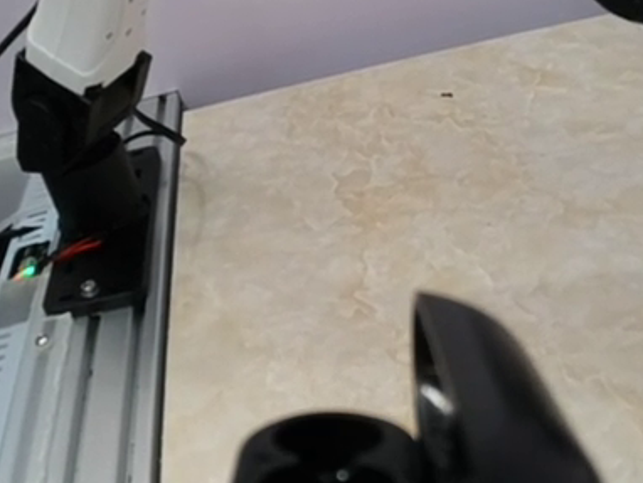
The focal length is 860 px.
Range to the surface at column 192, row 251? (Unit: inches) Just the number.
22.9
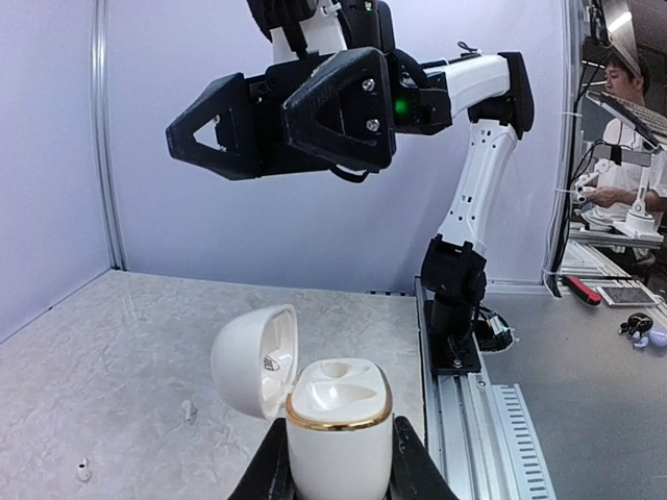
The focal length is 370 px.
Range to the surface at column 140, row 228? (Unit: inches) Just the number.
32.2
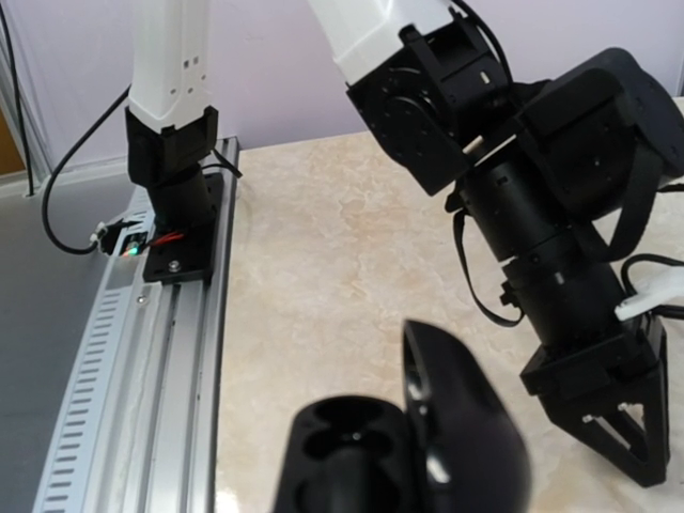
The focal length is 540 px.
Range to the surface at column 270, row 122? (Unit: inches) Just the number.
30.2
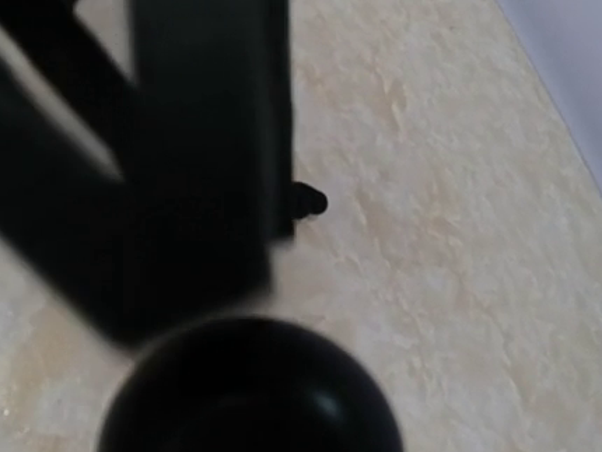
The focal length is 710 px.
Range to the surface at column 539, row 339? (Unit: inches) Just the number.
18.4
